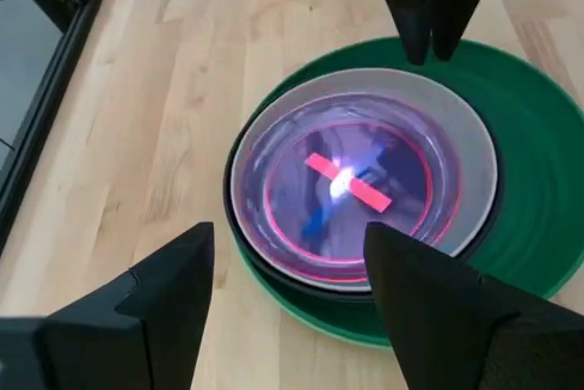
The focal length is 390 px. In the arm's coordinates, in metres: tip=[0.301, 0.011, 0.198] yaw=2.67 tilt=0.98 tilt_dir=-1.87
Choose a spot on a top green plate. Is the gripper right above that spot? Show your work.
Top green plate: at (536, 242)
Going straight down, the gripper lands at: (340, 366)
Gap right in the image: about 0.131 m
Gap up in the image: about 0.058 m
Image right, in the arm's axes = (cos(yaw), sin(yaw)) = (cos(2.67), sin(2.67)) = (-0.891, 0.454)
Image up, in the arm's axes = (-sin(yaw), cos(yaw)) = (-0.454, -0.891)
Move = gap right * image right + gap up * image up = 0.131 * (-0.891, 0.454) + 0.058 * (-0.454, -0.891) = (-0.143, 0.008) m
Goal = tip + move = (0.301, 0.011) + (-0.143, 0.008) = (0.158, 0.019) m
Length of the move = sqrt((-0.143)^2 + 0.008^2) = 0.143 m
Lined up (within 0.02 m)? 0.143 >= 0.02, so no
